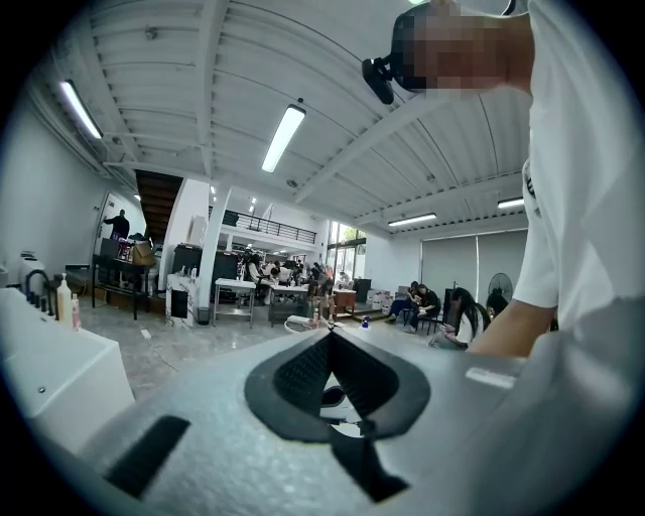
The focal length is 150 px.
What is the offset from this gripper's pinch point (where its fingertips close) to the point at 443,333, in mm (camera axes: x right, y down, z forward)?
(1230, 739, 1136)

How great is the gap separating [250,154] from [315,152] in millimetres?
1109

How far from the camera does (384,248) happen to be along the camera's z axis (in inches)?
203.75

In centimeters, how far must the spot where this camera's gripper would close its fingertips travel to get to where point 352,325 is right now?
369.1

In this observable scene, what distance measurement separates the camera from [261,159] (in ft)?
7.31

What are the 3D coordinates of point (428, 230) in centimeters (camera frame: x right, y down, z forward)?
(320.7, -82.8, 412.9)

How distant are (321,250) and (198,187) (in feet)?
14.15

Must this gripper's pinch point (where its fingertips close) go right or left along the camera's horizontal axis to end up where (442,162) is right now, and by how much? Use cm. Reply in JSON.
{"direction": "right", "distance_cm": 171.9}

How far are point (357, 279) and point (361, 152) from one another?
410.1cm

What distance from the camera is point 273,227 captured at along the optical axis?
5.64m

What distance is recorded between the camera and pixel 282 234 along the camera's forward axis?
560.6 cm

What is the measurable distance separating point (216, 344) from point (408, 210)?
4603 millimetres

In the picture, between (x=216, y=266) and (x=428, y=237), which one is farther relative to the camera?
(x=428, y=237)

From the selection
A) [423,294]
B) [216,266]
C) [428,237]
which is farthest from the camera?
[428,237]

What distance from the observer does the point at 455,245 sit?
364.0 centimetres

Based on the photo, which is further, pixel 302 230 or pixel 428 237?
pixel 302 230

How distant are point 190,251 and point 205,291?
83.2 cm

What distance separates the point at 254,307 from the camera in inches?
119.88

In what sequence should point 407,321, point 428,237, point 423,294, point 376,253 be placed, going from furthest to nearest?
point 376,253 > point 428,237 > point 407,321 > point 423,294

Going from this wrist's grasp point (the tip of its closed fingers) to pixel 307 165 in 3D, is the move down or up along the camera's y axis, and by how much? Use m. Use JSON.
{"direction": "up", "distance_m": 1.602}

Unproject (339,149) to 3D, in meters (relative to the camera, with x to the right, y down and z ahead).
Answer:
(0.204, -1.539, 1.906)

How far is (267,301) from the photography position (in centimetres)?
315.3

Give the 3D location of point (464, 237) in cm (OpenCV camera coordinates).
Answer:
(397.9, -56.5, 343.6)

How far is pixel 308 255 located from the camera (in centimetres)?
591.2

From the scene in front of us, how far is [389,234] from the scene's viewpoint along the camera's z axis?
199.75 inches

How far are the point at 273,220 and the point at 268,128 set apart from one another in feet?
13.18

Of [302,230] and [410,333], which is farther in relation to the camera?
[302,230]
